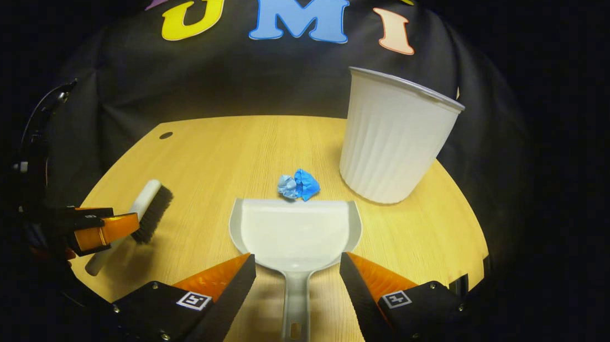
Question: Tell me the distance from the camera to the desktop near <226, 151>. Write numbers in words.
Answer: forty-two centimetres

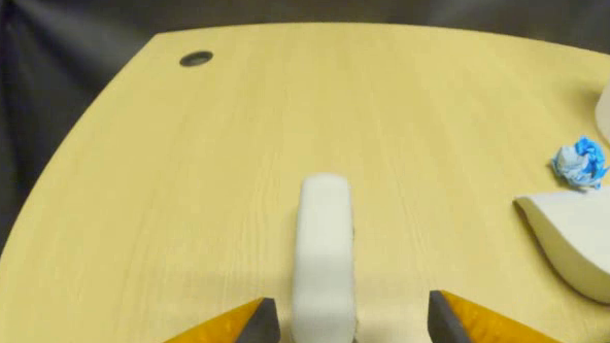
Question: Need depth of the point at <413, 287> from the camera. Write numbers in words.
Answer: twenty-three centimetres

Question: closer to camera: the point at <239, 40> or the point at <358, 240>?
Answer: the point at <358, 240>

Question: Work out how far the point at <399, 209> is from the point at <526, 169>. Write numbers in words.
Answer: seventeen centimetres

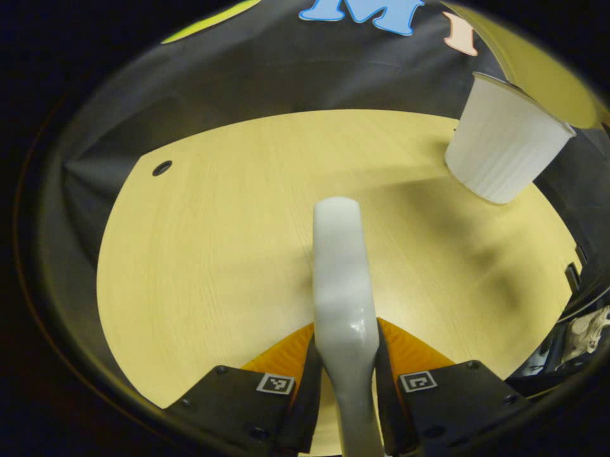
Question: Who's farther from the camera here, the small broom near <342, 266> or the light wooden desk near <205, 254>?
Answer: the light wooden desk

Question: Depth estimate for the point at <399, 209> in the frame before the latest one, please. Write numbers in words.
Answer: twenty-eight centimetres

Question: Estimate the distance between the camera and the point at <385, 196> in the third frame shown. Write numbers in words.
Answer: twenty-eight centimetres

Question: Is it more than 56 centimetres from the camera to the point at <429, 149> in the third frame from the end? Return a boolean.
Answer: false

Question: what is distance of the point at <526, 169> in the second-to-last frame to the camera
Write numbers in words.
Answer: thirty centimetres

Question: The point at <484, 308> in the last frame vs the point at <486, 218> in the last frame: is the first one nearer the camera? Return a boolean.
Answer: true

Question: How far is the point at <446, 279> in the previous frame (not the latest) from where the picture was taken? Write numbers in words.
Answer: twenty-three centimetres

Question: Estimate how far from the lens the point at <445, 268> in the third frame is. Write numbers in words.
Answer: twenty-one centimetres

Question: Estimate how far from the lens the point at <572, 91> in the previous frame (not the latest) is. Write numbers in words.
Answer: forty-one centimetres

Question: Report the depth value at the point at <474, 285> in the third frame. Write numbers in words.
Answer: nineteen centimetres

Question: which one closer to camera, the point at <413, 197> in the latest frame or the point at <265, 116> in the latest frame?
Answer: the point at <413, 197> in the latest frame

